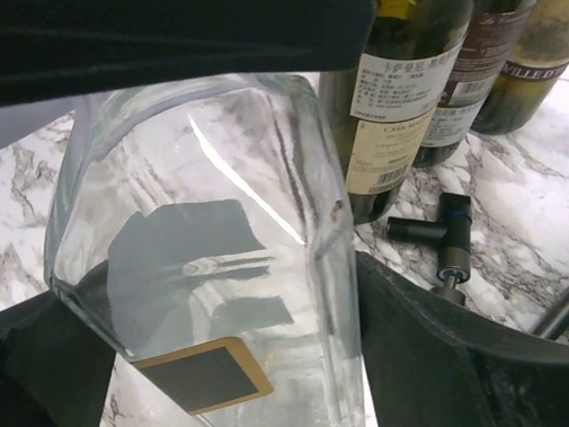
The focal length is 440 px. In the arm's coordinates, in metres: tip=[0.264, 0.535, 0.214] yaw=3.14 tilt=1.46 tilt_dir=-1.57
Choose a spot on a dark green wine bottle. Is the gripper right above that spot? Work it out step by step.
Dark green wine bottle: at (380, 105)
Spot straight below the gripper: (261, 386)
Offset right in the picture ≈ 0.074 m
Offset up in the picture ≈ 0.115 m
Picture right, in the arm's axes = (cos(yaw), sin(yaw)) = (cos(3.14), sin(3.14)) = (-1.000, 0.002)
Picture up, in the arm's axes = (-sin(yaw), cos(yaw)) = (-0.002, -1.000)
Move = offset right · picture right + offset up · picture up = 0.074 · (-1.000, 0.002) + 0.115 · (-0.002, -1.000) = (-0.074, -0.115) m
Target = tip + move = (0.264, 0.535) + (-0.074, -0.115) = (0.190, 0.420) m
Length of the move = √((-0.074)² + (-0.115)²) = 0.137 m
Lined up (within 0.02 m)? 0.137 ≥ 0.02, so no
